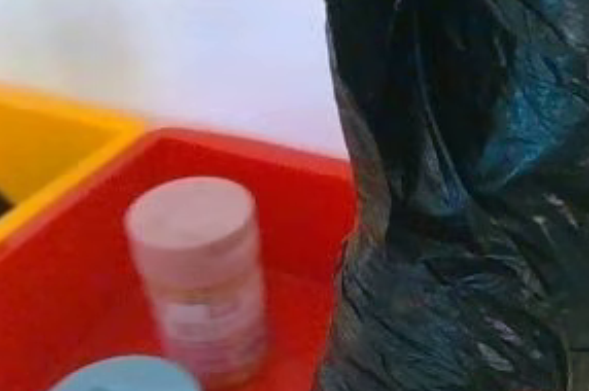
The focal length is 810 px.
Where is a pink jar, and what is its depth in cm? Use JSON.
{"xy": [192, 231], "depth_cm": 30.9}
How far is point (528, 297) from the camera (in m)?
0.089
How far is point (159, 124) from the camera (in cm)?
42.0
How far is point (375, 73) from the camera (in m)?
0.085
